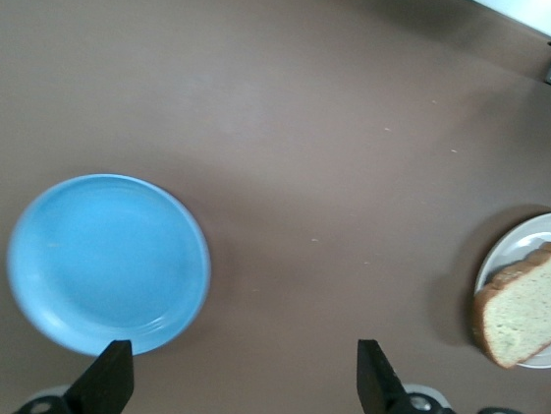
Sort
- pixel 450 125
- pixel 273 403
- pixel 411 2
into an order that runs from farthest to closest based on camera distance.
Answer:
pixel 273 403 > pixel 450 125 > pixel 411 2

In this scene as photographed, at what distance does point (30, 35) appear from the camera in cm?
36.8

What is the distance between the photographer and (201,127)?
1.325 feet

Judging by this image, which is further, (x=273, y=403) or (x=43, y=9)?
(x=273, y=403)

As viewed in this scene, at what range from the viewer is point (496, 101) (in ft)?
1.44

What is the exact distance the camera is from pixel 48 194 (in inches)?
14.69

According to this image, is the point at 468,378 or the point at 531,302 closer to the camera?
the point at 531,302

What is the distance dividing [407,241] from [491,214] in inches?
4.33

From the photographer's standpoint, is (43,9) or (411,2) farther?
(411,2)

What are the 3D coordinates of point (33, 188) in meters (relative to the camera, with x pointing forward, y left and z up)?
(0.394, 0.255, 0.020)

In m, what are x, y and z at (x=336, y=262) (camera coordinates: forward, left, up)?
(0.449, -0.071, -0.065)

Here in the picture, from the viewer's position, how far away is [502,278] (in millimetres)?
445

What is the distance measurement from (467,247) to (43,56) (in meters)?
0.52

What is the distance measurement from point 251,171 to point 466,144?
25.1cm

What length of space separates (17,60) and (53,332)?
283 mm

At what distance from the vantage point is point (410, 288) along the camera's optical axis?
1.531 feet

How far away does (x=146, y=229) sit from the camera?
408 millimetres

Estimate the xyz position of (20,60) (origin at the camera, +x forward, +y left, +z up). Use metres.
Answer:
(0.371, 0.254, 0.146)

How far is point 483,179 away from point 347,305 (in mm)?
221

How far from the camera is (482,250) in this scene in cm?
46.9

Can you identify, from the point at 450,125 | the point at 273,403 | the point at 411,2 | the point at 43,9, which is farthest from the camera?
the point at 273,403

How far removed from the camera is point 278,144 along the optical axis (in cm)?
41.7

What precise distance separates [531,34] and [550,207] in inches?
8.10
